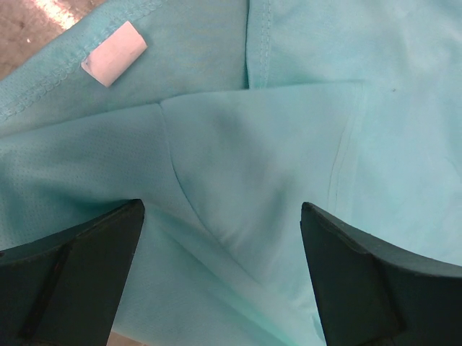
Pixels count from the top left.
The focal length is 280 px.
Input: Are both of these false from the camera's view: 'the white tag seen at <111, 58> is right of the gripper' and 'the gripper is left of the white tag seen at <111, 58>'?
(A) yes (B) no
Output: (A)
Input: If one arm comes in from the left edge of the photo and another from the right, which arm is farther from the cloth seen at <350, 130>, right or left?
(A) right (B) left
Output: (B)
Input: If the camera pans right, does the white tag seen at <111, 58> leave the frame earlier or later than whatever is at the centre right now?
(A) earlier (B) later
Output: (A)
